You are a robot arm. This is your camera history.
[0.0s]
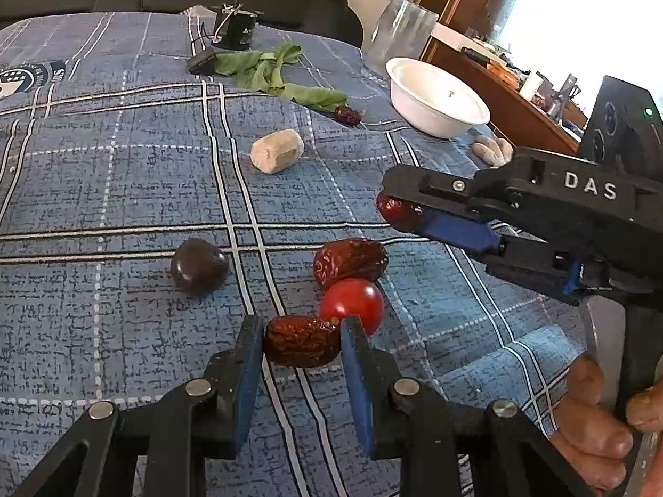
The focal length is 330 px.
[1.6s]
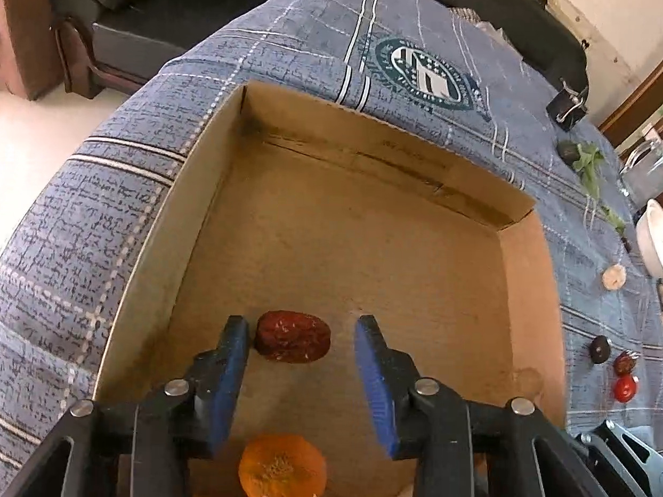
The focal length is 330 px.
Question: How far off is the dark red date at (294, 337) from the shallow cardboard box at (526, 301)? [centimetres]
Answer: roughly 15.2 centimetres

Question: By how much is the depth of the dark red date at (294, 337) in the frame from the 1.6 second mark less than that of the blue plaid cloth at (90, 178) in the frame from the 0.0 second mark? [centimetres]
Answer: 4.9 centimetres

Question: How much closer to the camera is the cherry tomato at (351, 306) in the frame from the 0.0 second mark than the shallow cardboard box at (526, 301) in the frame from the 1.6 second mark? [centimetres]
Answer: 3.3 centimetres

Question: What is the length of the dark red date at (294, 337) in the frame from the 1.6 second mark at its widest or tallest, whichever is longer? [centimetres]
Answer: roughly 3.0 centimetres

